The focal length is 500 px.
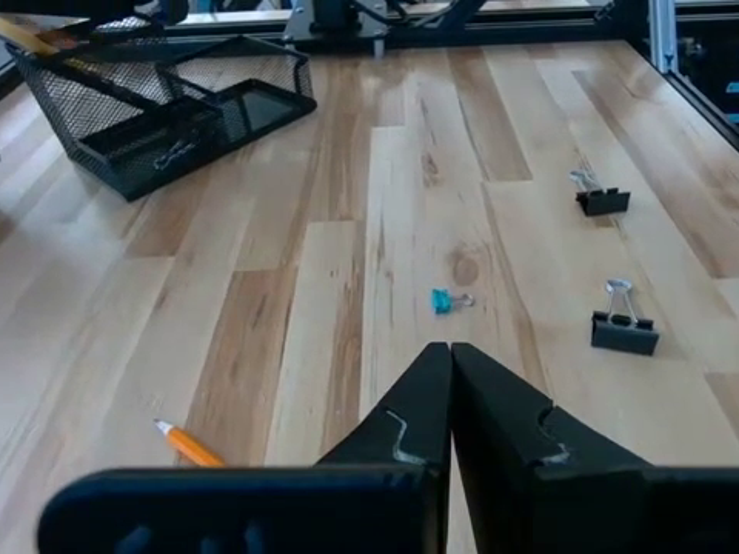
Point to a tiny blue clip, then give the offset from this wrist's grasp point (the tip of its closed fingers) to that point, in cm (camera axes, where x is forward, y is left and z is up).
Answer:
[447, 302], offset (19.1, -2.8, 0.5)

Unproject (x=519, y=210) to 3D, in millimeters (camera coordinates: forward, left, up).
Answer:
(363, -112, 50)

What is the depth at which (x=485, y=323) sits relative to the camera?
0.288 m

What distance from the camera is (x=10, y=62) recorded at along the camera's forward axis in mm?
612

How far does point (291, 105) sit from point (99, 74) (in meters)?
0.168

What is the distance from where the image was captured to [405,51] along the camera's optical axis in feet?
2.015

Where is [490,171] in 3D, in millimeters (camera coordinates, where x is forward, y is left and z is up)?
(405, -100, 87)

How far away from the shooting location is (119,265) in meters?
0.356

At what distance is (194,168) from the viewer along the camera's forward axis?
440 millimetres

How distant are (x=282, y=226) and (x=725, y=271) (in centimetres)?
30.2

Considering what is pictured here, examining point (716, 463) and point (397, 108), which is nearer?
point (716, 463)

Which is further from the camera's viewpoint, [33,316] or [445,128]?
[445,128]

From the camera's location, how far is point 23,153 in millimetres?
486

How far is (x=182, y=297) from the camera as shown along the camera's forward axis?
0.326 metres

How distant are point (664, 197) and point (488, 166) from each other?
0.138m

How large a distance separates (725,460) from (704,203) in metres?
0.214

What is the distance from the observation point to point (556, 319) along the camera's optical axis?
285mm

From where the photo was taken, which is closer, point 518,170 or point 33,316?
point 33,316
